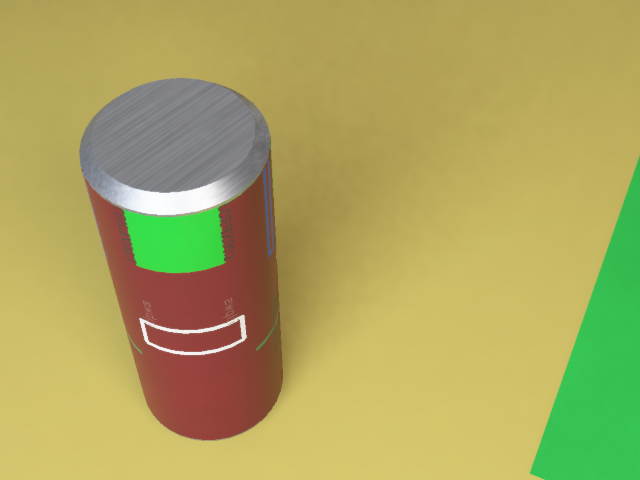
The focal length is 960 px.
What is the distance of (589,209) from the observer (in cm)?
42.4

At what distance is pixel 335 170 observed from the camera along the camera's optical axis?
43.9 cm

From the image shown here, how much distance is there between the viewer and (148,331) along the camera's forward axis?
29.8cm

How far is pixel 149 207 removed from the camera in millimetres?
250

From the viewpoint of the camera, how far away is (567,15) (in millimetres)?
511

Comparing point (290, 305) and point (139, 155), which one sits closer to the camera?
point (139, 155)

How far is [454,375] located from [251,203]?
0.143 m

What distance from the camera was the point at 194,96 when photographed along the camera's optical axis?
0.895 ft

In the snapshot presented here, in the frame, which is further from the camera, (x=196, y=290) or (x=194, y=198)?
(x=196, y=290)

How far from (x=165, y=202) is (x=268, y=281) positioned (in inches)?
2.34

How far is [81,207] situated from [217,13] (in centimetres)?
14.7

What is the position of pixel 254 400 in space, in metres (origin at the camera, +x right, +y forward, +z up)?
(-0.023, 0.338, -0.057)

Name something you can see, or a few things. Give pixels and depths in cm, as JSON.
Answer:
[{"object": "can", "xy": [191, 250], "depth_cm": 26.2}]

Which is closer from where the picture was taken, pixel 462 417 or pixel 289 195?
pixel 462 417

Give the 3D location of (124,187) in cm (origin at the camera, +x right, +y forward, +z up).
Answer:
(-5.1, 25.1, 1.4)

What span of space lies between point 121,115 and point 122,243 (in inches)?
1.41

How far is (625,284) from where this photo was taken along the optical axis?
1.304 feet

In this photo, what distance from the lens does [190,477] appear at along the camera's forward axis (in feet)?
1.125
